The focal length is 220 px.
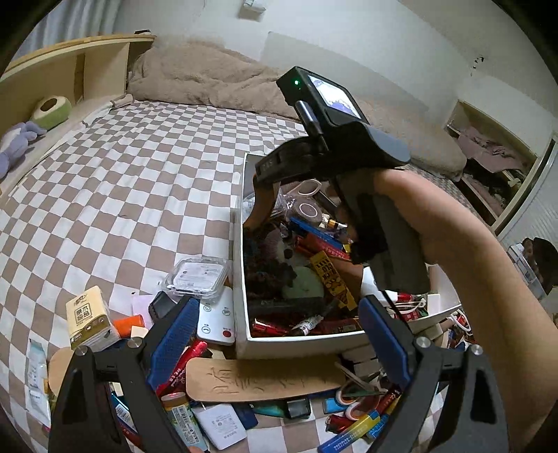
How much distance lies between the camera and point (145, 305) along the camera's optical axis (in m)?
0.196

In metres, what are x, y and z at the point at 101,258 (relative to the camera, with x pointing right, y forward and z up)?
(-0.241, 0.221, -0.027)

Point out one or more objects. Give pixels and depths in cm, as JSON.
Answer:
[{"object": "carved wooden board", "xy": [258, 378], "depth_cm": 17.0}, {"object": "white rectangular cardboard box", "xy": [241, 265], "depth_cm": 16.8}, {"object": "brown-and-white checkered bed", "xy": [122, 195], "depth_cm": 30.7}]

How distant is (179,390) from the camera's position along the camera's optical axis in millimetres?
138

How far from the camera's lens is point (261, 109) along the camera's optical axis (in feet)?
2.539

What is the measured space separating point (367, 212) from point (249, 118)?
2.481ft

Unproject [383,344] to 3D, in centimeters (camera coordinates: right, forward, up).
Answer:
(4.5, 7.5, -4.5)

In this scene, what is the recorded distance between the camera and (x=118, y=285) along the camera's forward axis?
0.211m

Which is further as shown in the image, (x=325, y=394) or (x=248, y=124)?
(x=248, y=124)

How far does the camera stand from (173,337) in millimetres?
77

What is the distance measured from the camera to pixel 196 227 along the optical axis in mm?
323

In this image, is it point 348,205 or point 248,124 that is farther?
point 248,124

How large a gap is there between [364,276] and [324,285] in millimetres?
54

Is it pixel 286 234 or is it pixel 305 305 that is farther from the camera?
pixel 286 234

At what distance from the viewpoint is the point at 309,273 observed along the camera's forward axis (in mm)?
237

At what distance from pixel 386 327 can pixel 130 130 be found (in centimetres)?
67.9

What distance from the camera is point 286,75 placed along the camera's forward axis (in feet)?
0.490

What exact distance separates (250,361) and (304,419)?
103 mm
